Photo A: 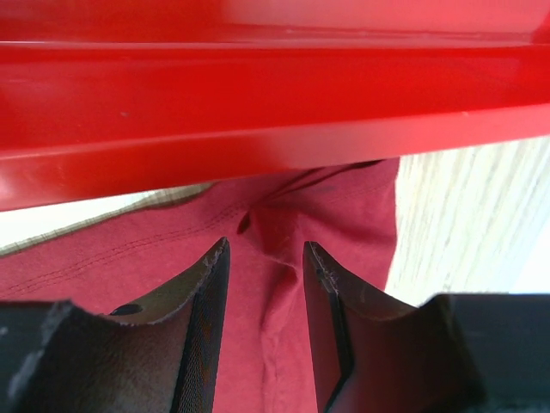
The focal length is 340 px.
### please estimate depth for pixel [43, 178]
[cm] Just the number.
6.8

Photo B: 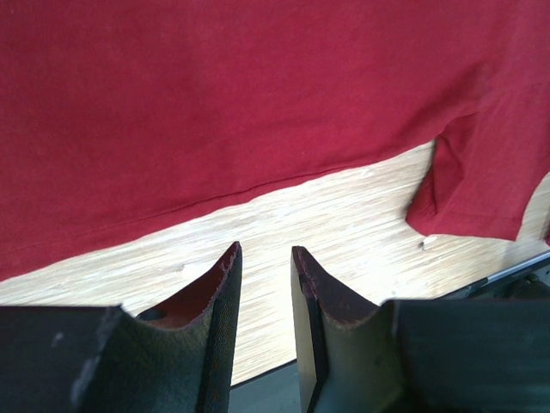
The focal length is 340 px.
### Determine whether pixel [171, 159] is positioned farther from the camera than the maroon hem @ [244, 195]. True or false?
False

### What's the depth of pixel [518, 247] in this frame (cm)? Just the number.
42.0

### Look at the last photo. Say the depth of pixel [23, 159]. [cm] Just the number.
17.3

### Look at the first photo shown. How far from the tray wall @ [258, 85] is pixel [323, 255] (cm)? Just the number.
6.4

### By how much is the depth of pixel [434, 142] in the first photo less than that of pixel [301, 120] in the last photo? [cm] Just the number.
11.8

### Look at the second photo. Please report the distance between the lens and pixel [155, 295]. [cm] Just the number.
24.4

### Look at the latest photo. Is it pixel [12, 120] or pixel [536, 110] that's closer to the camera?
pixel [12, 120]

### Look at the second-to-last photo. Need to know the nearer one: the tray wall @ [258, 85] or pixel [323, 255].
tray wall @ [258, 85]

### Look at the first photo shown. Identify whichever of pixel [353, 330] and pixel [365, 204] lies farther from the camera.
pixel [365, 204]

